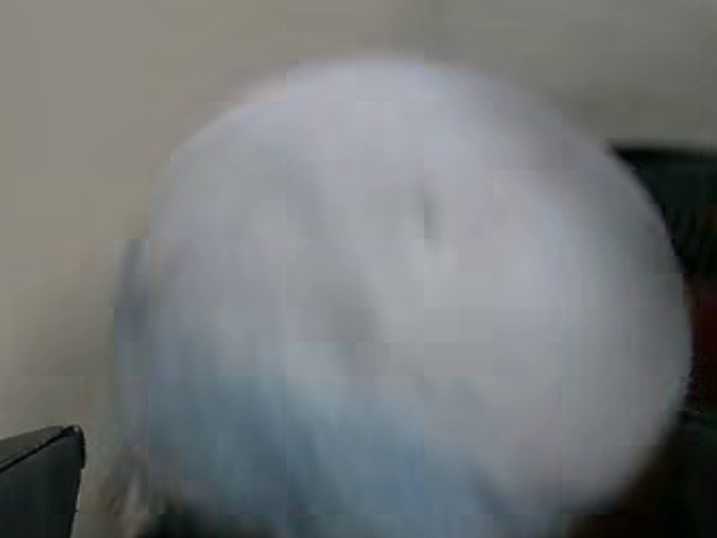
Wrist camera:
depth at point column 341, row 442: 9 centimeters
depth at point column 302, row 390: 9 centimeters
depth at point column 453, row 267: 10 centimeters
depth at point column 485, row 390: 10 centimeters
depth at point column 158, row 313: 11 centimeters
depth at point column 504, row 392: 10 centimeters
